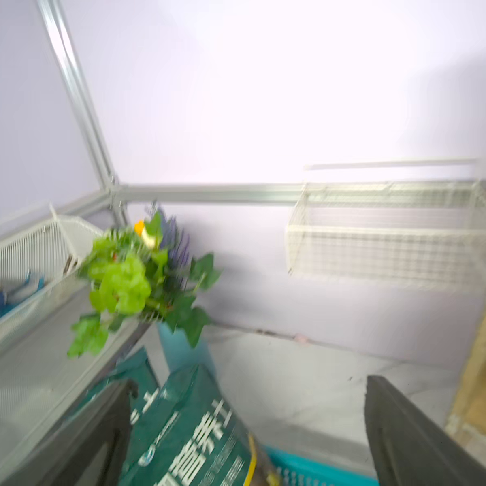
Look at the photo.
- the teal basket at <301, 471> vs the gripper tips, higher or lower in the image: lower
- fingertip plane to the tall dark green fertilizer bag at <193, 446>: 11.7 cm
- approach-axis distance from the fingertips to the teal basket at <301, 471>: 14.8 cm
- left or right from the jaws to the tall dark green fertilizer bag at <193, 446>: left
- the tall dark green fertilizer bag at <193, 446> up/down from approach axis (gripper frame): down 25.4 cm
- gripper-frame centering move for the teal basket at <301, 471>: right 8.1 cm; down 36.9 cm
